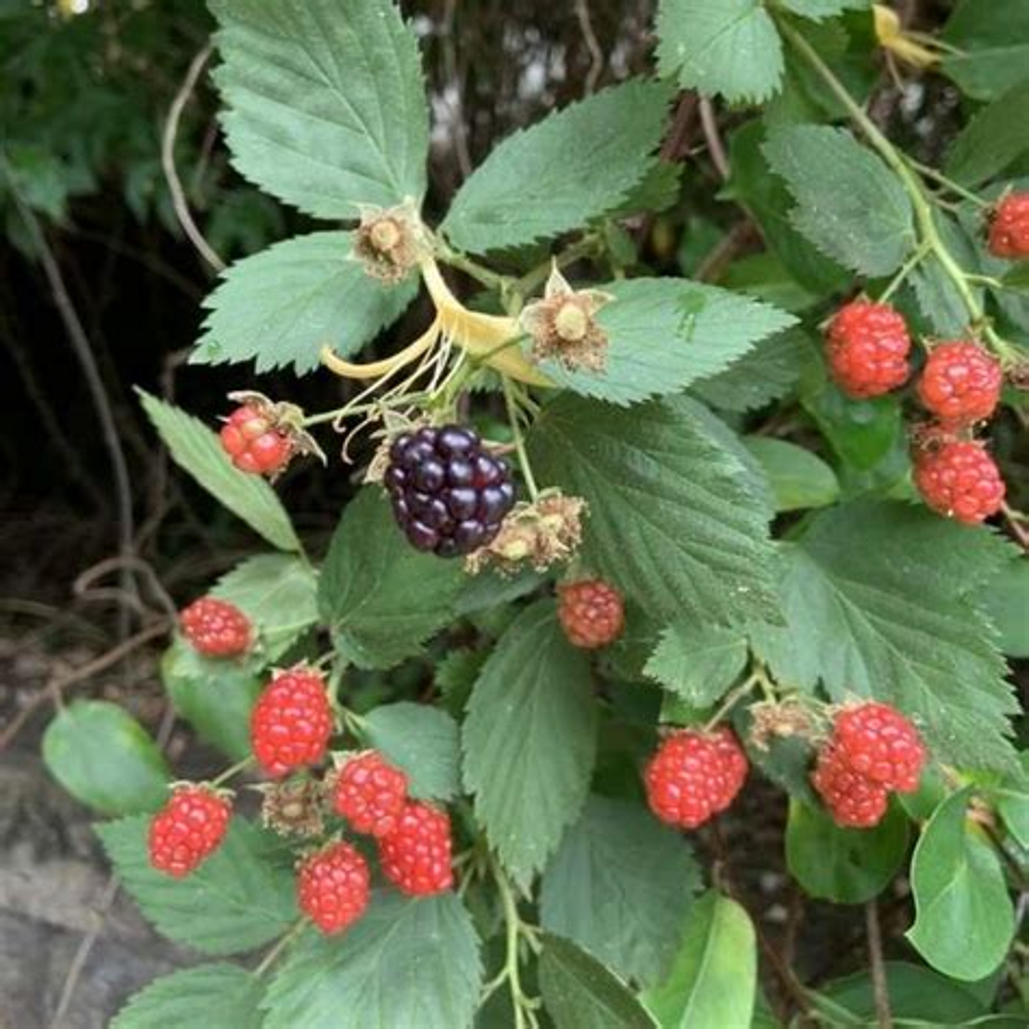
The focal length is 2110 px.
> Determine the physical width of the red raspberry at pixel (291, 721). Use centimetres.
1.4 cm
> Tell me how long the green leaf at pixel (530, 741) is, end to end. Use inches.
2.0 in
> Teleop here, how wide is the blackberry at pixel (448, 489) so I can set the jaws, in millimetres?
18 mm
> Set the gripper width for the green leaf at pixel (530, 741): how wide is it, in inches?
0.9 in
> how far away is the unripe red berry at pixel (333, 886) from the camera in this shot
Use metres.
0.361 m
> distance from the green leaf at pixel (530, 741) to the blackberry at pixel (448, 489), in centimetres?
9.8 cm
